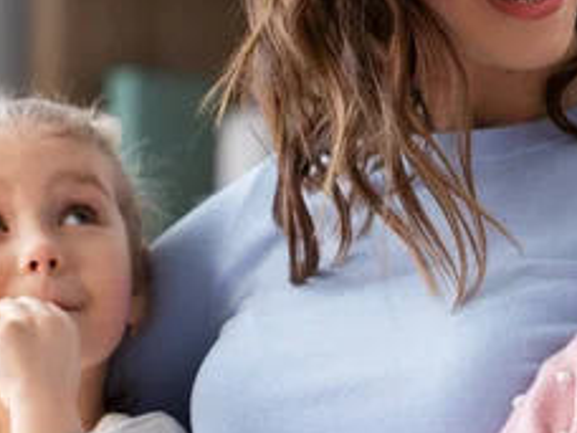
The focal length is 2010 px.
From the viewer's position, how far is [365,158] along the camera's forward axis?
153 centimetres

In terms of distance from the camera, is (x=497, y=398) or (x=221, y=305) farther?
(x=221, y=305)

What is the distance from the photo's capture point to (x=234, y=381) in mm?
1502

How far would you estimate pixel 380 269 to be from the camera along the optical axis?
148 centimetres

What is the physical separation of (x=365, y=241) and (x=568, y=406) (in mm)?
284

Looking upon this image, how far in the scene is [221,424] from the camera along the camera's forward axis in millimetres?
1502

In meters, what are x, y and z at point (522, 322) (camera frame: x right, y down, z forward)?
(0.16, 0.07, 1.38)

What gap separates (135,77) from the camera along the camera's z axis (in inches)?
123

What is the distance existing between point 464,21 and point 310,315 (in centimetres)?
24

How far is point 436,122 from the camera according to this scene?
1.54 meters

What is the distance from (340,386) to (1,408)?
28 cm

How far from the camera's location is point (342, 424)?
1.43 m

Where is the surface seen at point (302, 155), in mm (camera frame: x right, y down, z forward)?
(11, -47, 1562)

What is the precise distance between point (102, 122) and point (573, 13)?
42 cm

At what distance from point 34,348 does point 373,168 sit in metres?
0.30

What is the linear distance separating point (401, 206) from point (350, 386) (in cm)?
15

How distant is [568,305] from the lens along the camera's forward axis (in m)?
1.40

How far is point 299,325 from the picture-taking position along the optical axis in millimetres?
1490

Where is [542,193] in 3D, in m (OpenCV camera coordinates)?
(0.19, -0.02, 1.47)
